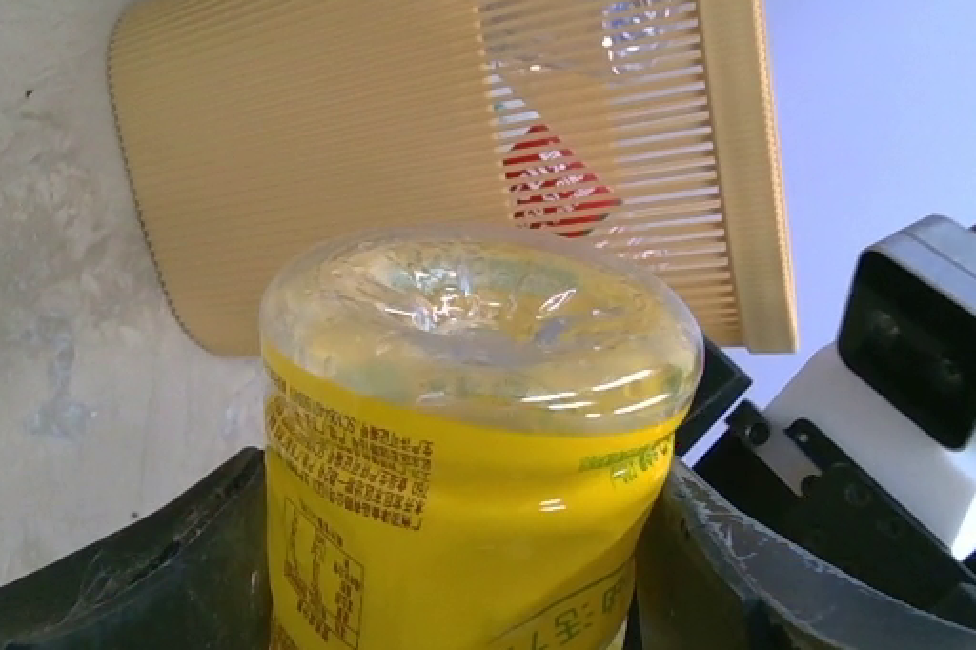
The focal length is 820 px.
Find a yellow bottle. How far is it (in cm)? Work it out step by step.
Location: (483, 355)
Edge pixels: (269, 502), (650, 502)
Apparent span = 650 - 269 = 381 px
Physical span ≈ 5.4 cm
Distance from the camera = focal length * physical span / apparent span = 820 * 5.4 / 381 = 11.6 cm
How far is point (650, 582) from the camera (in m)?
0.13
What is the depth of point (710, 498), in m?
0.11
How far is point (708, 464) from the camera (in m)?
0.23
